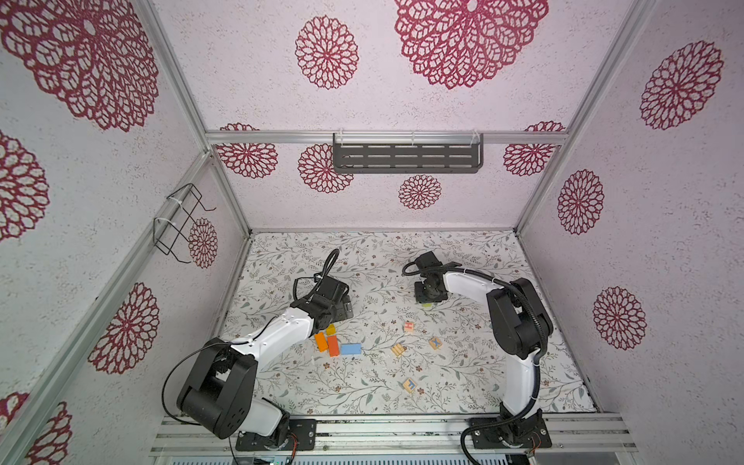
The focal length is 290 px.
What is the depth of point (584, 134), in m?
0.914
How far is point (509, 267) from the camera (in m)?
1.118
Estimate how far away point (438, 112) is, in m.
0.906
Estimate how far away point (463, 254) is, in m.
1.163
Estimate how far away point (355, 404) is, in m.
0.807
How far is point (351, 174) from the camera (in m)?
1.084
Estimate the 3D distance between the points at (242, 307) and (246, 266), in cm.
18.8
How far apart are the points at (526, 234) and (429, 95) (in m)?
0.747
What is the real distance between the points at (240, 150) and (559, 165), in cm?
111.3
